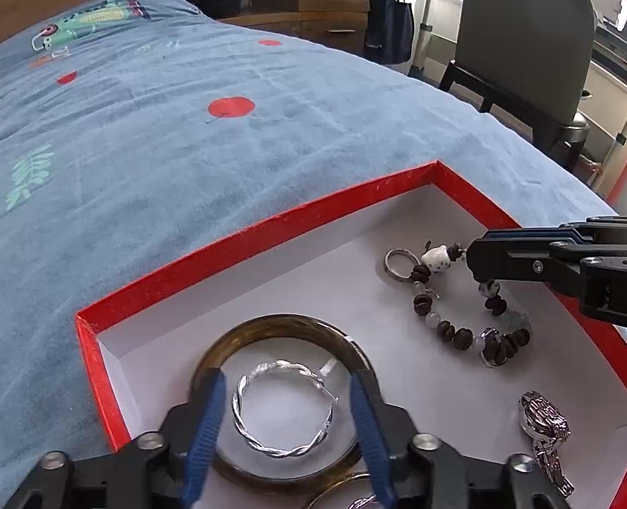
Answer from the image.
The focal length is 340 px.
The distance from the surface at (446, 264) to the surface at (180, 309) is 13.5 cm.
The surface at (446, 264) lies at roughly 17.2 cm from the camera.
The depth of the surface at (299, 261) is 16.8 cm.
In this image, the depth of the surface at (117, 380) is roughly 11.1 cm.
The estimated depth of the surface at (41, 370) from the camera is 11.1 cm.
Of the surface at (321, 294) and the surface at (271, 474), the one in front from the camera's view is the surface at (271, 474).
